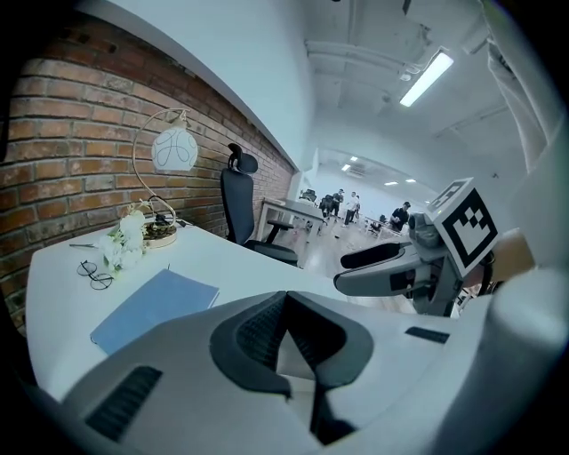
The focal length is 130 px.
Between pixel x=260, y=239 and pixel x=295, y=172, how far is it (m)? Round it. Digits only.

1.7

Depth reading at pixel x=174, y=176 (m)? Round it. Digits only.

0.5

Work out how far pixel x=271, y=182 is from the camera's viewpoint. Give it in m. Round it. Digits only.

1.8

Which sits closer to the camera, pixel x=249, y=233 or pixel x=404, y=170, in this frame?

pixel x=249, y=233

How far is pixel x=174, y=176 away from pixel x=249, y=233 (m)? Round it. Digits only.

0.6

